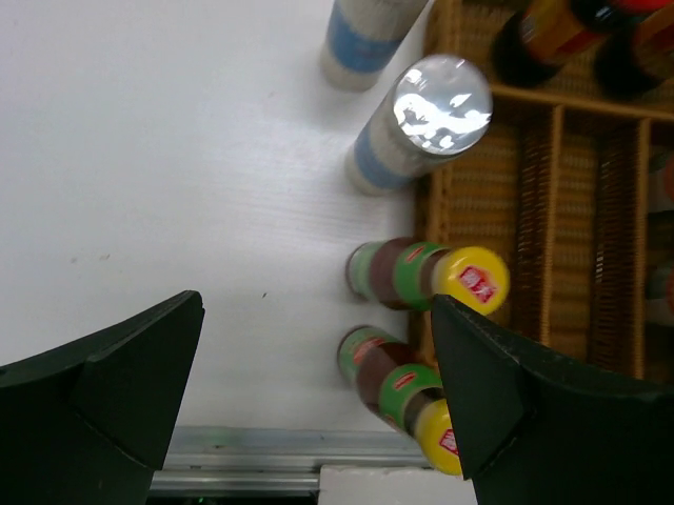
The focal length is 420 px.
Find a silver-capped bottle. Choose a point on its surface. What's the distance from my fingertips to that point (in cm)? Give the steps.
Where the fingertips would meet: pixel (314, 303), depth ≈ 14.9 cm
Silver-capped bottle: pixel (434, 115), depth ≈ 23.0 cm
Forward = object depth − fingertip depth = 23.0 − 14.9 = 8.1 cm
Right of the fingertips ≈ 6.4 cm
Down from the fingertips ≈ -9.6 cm
Total distance = √(forward² + right² + down²) = √(8.1² + 6.4² + (-9.6)²) = 14.1 cm
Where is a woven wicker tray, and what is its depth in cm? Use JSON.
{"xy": [549, 194], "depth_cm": 34.0}
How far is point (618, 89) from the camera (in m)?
0.394
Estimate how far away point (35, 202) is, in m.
0.338
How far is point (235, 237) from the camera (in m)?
0.360
